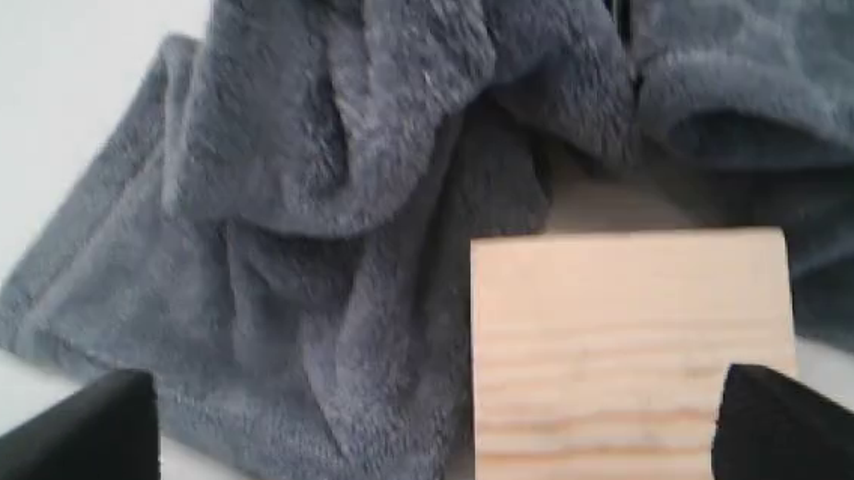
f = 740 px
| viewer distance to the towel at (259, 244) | 255 millimetres |
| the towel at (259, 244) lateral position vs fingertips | Left by 61 millimetres |
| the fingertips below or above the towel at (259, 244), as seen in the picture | Below |
